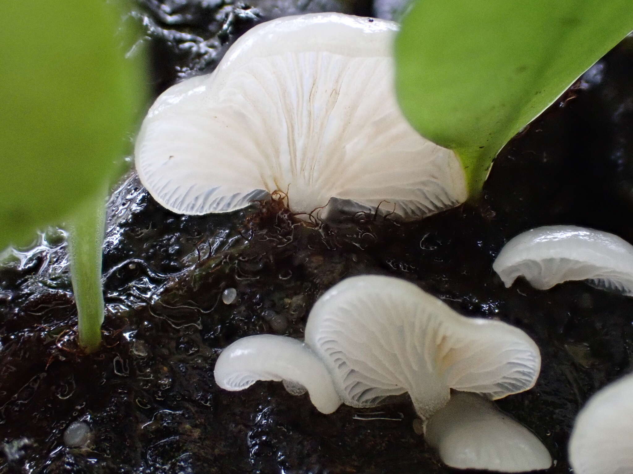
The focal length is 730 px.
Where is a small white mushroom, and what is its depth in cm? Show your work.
Position in the image: (297, 126)
Opposite edges: (142, 126), (454, 154)
Apparent size = √((454 - 142)² + (154 - 126)²) = 313 px
Actual size ≈ 1.5 cm
Depth = focal length × actual size / apparent size = 730 × 1.5 / 313 = 3.5 cm
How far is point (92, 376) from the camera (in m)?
0.037
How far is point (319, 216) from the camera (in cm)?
4.0
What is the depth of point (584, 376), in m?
0.037
